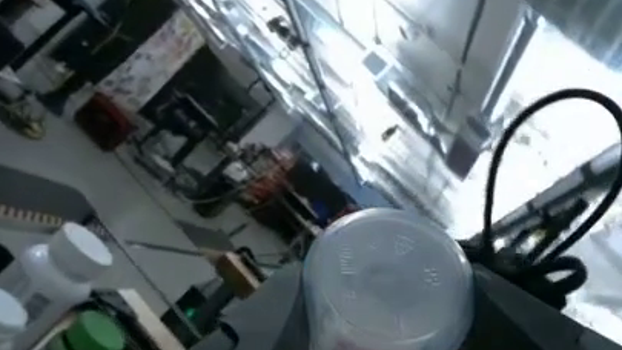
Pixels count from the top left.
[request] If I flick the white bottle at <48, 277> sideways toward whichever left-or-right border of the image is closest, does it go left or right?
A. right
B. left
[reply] B.
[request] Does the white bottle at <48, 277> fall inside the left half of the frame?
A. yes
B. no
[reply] A.
